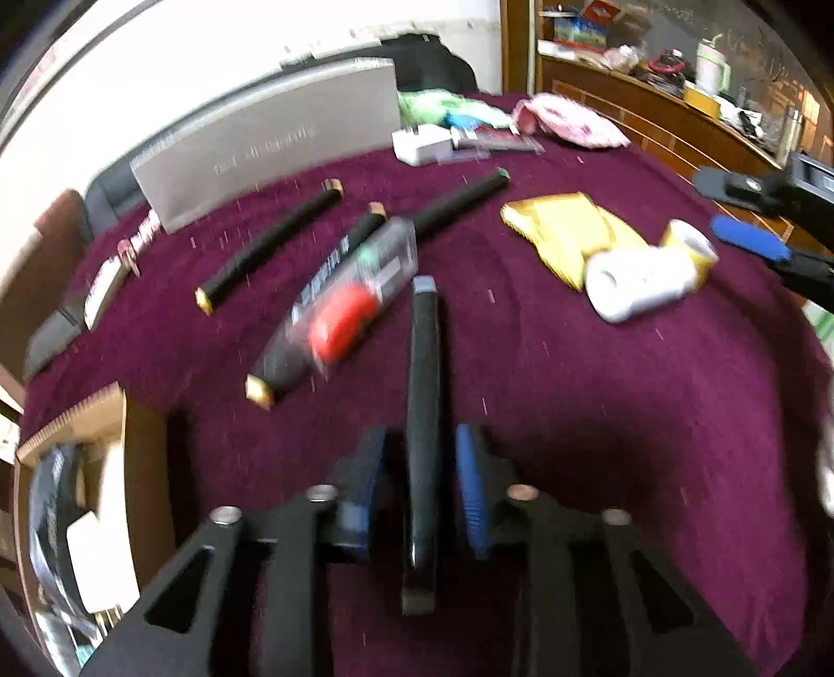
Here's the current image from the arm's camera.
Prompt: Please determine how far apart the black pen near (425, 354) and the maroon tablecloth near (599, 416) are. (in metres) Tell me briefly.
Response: Approximately 0.083 meters.

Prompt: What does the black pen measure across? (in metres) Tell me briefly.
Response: Close to 0.014 meters.

